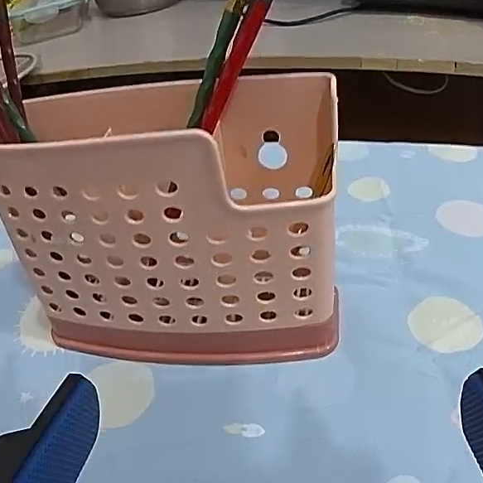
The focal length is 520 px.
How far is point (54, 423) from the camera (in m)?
0.090
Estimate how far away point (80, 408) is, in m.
0.102
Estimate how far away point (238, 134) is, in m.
0.273
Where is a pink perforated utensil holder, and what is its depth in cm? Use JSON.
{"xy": [161, 239], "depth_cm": 24.3}
